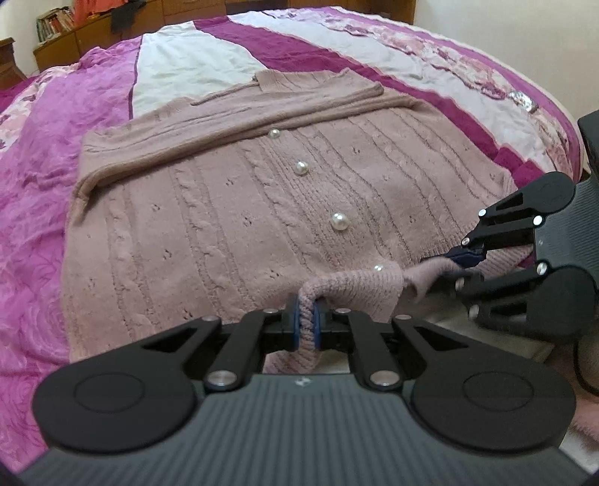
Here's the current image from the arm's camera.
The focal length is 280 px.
Q: Measure how far the point at (315, 198) and the cardigan at (232, 209) are from each other. Give it in centimeters.
A: 6.7 centimeters
Q: Give me the range from the camera to the cardigan at (232, 209). Give it in centimeters.
A: 21.5 centimeters
Q: Estimate the distance between the camera and the point at (252, 37). Give it in centimeters.
A: 70.2 centimeters
Q: How far apart are the point at (440, 133) and the point at (283, 227) in real space, point to point? Give it in centimeters.
A: 24.9 centimeters
Q: Give me the depth of the point at (304, 215). Give it in centimeters.
A: 21.6 centimeters
Q: Can you tell how far the point at (440, 133) is from the camera? Give it in centimeters.
A: 31.1 centimeters
